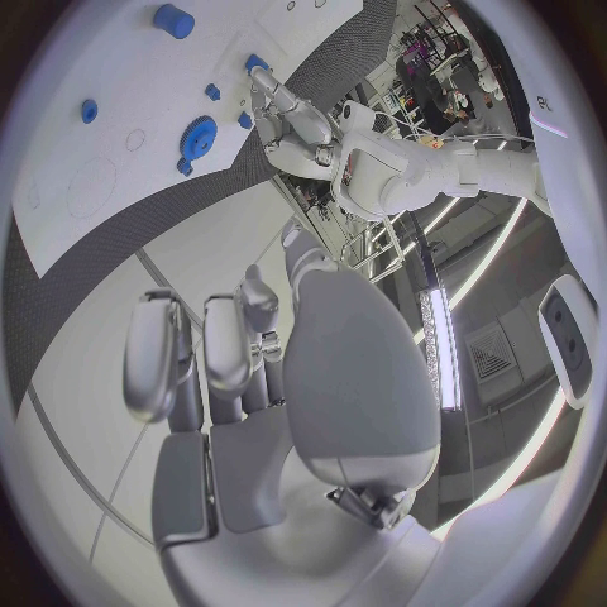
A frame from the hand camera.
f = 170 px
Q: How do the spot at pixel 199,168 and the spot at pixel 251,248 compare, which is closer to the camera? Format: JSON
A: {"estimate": "spot at pixel 199,168"}
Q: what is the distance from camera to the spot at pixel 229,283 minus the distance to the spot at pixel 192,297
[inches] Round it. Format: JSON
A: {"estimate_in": 8}
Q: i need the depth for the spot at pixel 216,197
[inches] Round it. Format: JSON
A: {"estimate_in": 17}
